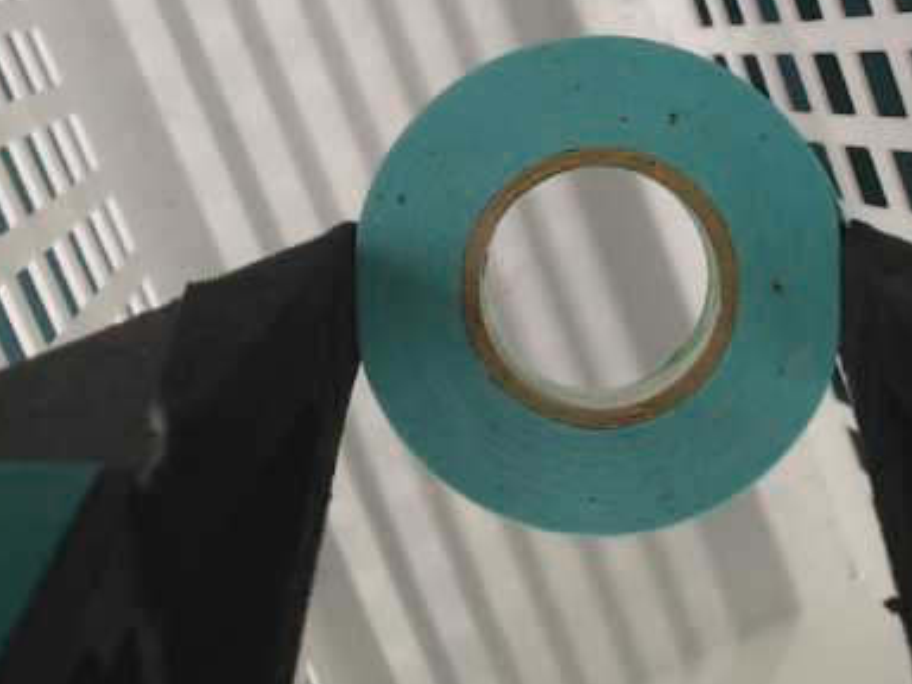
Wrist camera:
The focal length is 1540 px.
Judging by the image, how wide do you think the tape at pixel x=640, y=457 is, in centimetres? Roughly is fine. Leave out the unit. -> 5
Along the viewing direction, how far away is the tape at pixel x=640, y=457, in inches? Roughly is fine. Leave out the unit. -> 6
